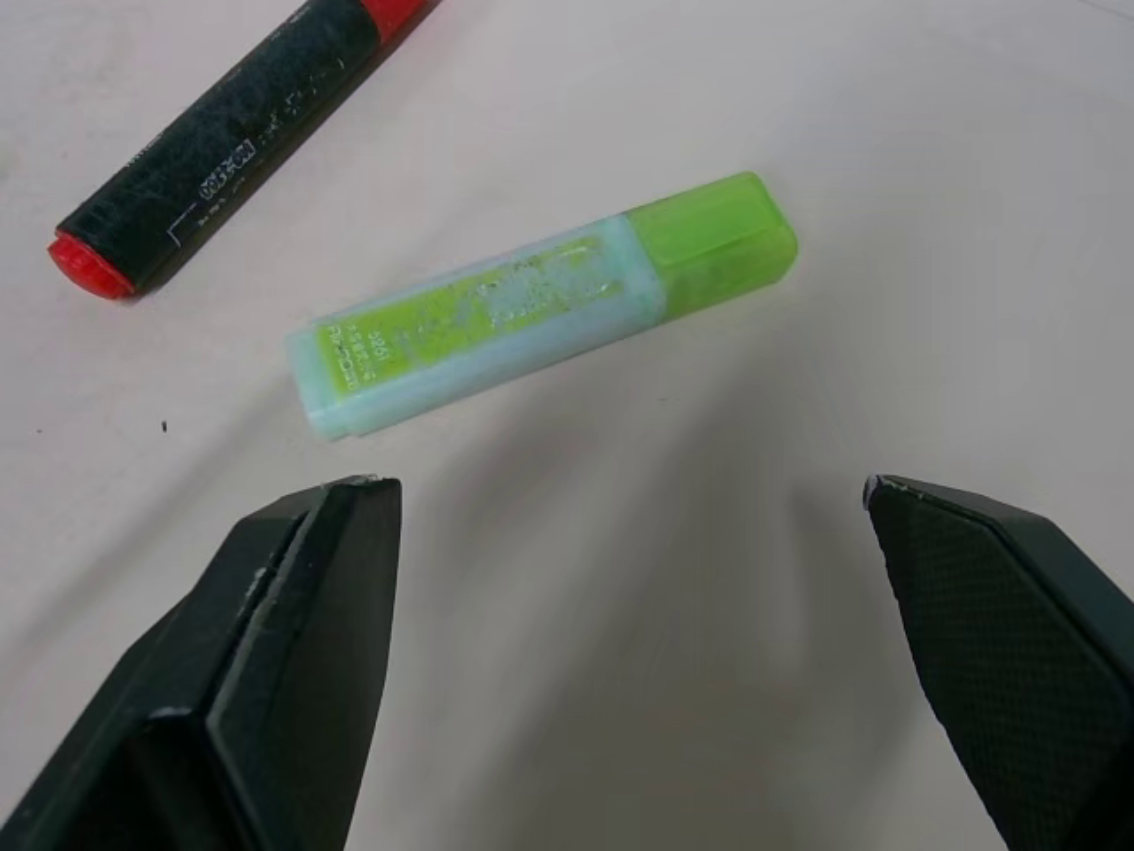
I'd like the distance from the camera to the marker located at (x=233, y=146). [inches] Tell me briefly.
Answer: The depth of the marker located at (x=233, y=146) is 5.7 in.
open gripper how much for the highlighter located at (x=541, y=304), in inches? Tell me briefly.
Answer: The highlighter located at (x=541, y=304) has a width of 0.9 in.
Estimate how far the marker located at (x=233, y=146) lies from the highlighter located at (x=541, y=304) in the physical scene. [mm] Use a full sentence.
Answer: The real-world distance between the highlighter located at (x=541, y=304) and the marker located at (x=233, y=146) is approximately 74 mm.
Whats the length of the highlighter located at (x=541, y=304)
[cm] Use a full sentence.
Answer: Physically, the highlighter located at (x=541, y=304) is about 10.2 cm in length.
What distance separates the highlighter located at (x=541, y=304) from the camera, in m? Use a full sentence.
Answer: From the viewpoint of this photo, the highlighter located at (x=541, y=304) is 0.137 m away.
